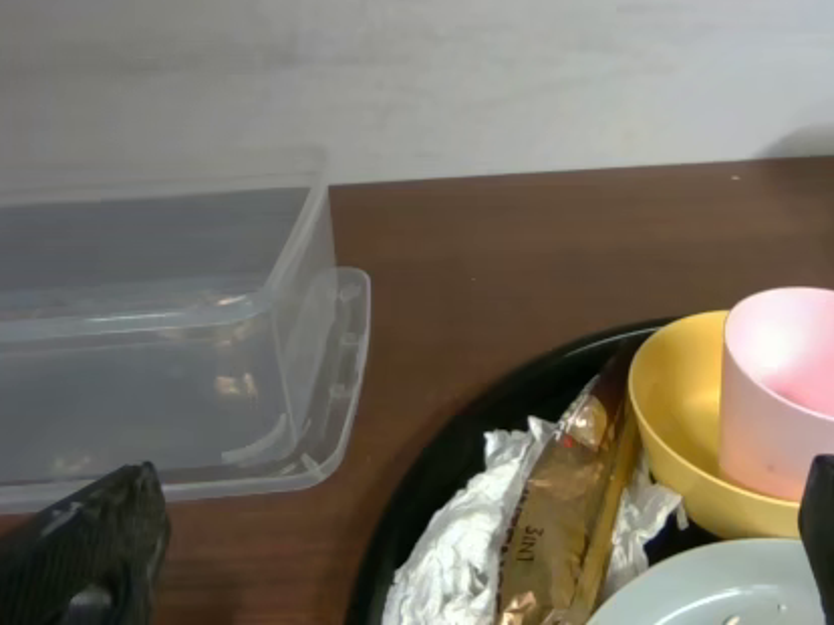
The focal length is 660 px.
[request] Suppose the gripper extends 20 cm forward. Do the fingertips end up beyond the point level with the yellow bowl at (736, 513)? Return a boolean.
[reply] true
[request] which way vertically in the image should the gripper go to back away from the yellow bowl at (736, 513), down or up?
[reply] up
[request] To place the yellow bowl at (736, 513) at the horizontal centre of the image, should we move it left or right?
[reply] left
